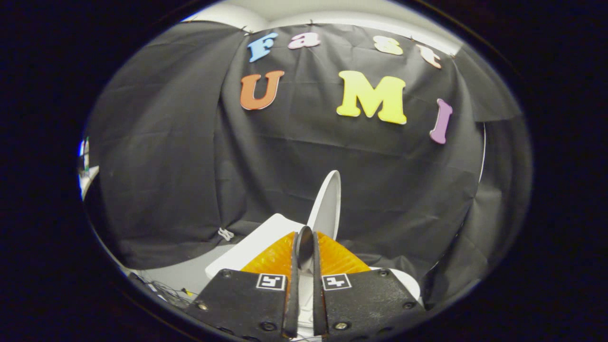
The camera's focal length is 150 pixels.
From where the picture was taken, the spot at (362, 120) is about 77 cm away.
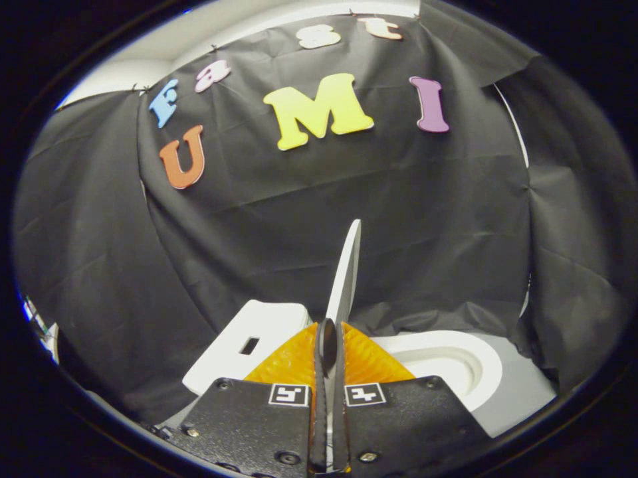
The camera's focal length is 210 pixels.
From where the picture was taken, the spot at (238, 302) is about 122 cm away.
